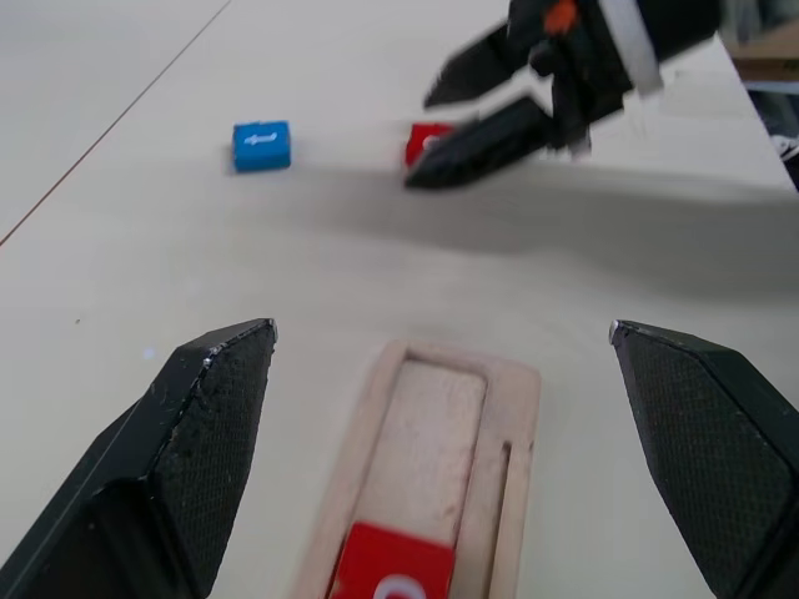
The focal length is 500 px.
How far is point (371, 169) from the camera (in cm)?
25.7
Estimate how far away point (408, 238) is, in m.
0.22
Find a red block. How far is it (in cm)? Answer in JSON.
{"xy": [383, 564], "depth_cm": 13.5}
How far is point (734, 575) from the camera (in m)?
0.07
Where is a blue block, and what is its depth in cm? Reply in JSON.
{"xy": [262, 144], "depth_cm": 25.9}
